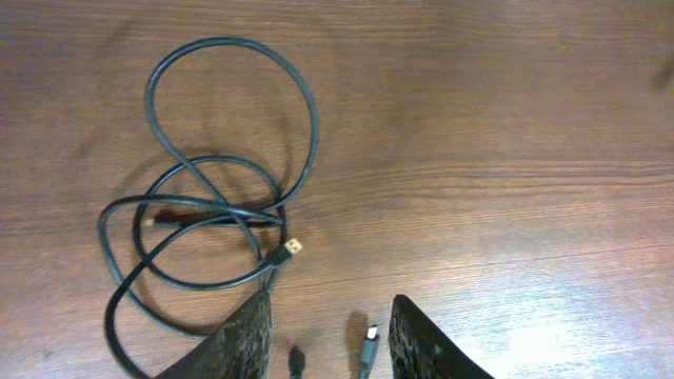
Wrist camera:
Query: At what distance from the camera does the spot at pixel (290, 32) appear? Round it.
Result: From the viewpoint of this photo, the spot at pixel (290, 32) is 13 inches away.
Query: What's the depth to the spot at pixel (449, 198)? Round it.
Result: From where the picture was taken, the spot at pixel (449, 198) is about 14 inches away.
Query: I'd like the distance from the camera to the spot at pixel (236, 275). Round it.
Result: The range from the camera to the spot at pixel (236, 275) is 12 inches.
